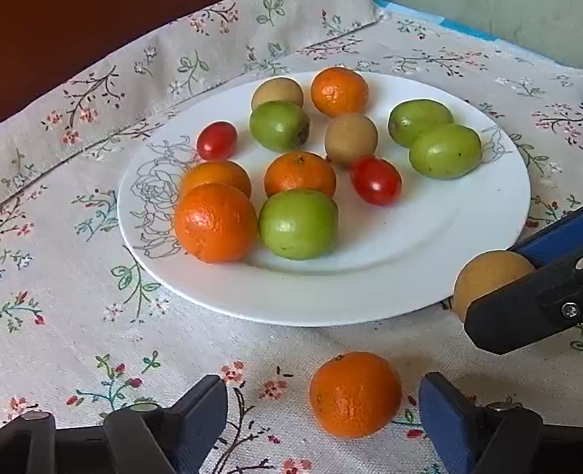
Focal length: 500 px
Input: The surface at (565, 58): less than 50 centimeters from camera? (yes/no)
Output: yes
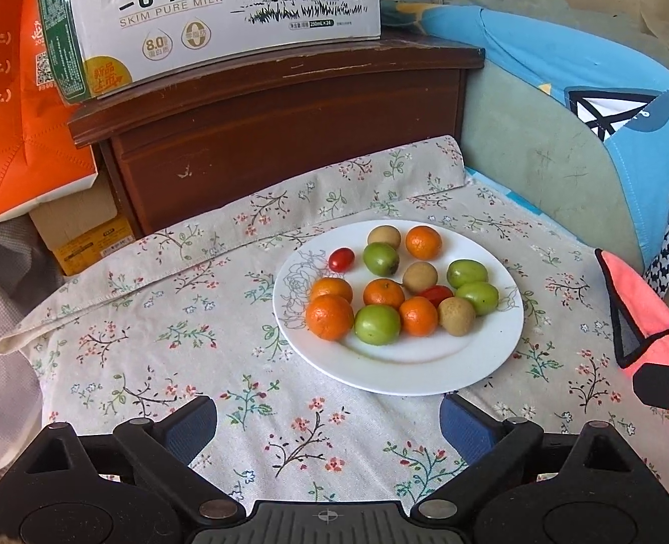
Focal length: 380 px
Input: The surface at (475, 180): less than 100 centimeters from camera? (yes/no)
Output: yes
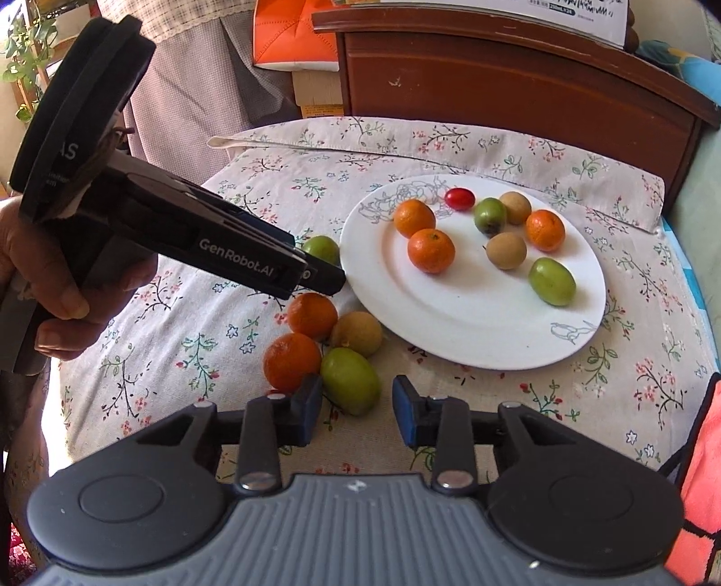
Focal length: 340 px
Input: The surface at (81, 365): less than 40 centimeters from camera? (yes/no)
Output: yes
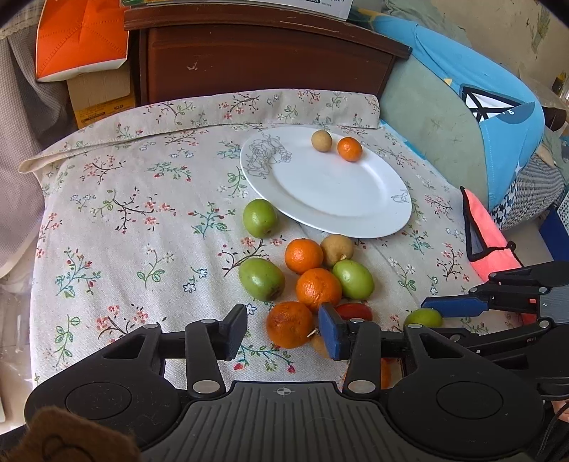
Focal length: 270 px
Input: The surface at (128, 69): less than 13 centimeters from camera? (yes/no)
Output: no
